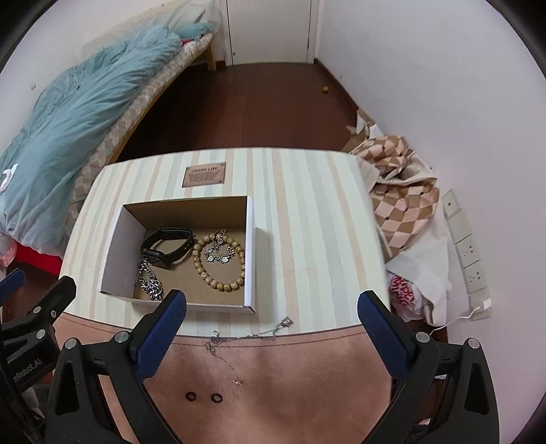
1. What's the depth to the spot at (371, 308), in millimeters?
Maybe 87 millimeters.
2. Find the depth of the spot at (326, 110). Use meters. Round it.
1.20 meters from the camera.
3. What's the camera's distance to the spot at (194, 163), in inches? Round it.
The spot at (194, 163) sits about 14 inches away.
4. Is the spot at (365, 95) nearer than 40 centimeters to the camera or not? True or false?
false
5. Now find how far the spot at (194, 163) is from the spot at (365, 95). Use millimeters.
My estimate is 1186 millimeters.
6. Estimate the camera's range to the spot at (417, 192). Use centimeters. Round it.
About 56 centimeters.
